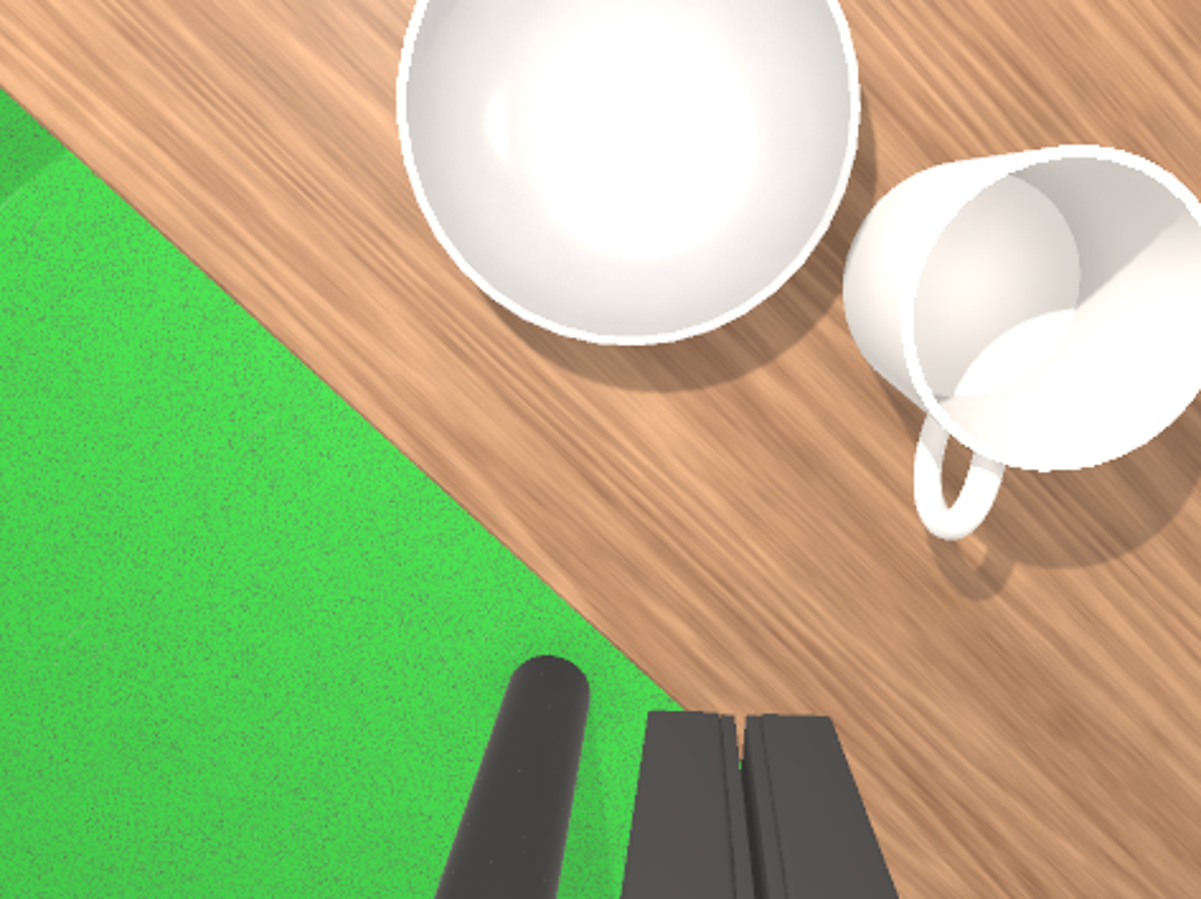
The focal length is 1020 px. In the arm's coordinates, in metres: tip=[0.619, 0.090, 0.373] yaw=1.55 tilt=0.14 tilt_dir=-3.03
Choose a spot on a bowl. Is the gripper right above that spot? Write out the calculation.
Bowl: pixel (628, 146)
Spot straight below the gripper: (689, 357)
Gap right in the picture ≈ -0.027 m
Gap up in the picture ≈ 0.077 m
Picture right, in the arm's axes = (cos(yaw), sin(yaw)) = (cos(1.55), sin(1.55)) = (0.021, 1.000)
Picture up, in the arm's axes = (-sin(yaw), cos(yaw)) = (-1.000, 0.021)
Move = gap right × picture right + gap up × picture up = -0.027 × (0.021, 1.000) + 0.077 × (-1.000, 0.021) = (-0.078, -0.025) m
New position = tip + move = (0.619, 0.090) + (-0.078, -0.025) = (0.541, 0.065) m
Distance to move = √((-0.078)² + (-0.025)²) = 0.082 m
Lined up (within 0.02 m)? 0.082 ≥ 0.02, so no
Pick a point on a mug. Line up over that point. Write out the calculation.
Mug: pixel (1037, 311)
Spot straight below the gripper: (689, 357)
Gap right in the picture ≈ 0.130 m
Gap up in the picture ≈ 0.024 m
Picture right, in the arm's axes = (cos(yaw), sin(yaw)) = (cos(1.55), sin(1.55)) = (0.021, 1.000)
Picture up, in the arm's axes = (-sin(yaw), cos(yaw)) = (-1.000, 0.021)
Move = gap right × picture right + gap up × picture up = 0.130 × (0.021, 1.000) + 0.024 × (-1.000, 0.021) = (-0.021, 0.131) m
New position = tip + move = (0.619, 0.090) + (-0.021, 0.131) = (0.598, 0.221) m
Distance to move = √((-0.021)² + 0.131²) = 0.133 m
Lined up to begin with (within 0.02 m)? 0.133 ≥ 0.02, so no
